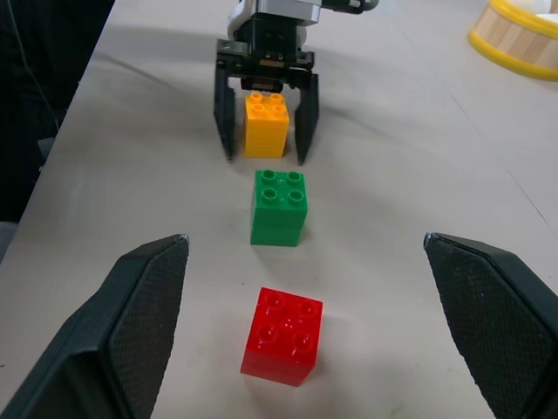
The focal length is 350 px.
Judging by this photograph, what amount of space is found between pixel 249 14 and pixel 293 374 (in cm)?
23.4

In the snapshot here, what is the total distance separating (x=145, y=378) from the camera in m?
0.068

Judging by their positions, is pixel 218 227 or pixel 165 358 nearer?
pixel 165 358

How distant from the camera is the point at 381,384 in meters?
0.174

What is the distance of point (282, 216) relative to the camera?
0.202 m

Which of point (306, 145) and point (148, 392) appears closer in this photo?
point (148, 392)

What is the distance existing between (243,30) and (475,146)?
0.797 feet

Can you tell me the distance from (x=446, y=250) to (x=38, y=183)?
251 millimetres

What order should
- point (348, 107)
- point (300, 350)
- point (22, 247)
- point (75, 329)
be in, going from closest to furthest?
point (75, 329)
point (300, 350)
point (22, 247)
point (348, 107)

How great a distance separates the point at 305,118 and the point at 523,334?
233mm

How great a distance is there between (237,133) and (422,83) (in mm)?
249

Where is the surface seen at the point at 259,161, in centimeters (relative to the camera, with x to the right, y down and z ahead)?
(-1.3, -3.7, 27.0)

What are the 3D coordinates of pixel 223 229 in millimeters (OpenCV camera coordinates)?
(-34, 13, 225)

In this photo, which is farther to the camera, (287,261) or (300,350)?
(287,261)

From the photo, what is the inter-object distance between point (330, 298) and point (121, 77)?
0.273 meters

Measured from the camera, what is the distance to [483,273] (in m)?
0.075

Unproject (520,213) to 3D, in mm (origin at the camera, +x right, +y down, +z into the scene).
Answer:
(203, 3, 283)

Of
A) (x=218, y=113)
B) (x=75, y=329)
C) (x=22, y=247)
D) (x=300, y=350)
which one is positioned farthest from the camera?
(x=218, y=113)

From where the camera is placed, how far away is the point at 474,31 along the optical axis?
0.513 metres

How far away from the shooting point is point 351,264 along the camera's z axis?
22.1 centimetres

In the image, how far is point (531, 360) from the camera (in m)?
0.062

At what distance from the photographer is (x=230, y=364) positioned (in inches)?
6.69

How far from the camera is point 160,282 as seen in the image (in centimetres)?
7.9
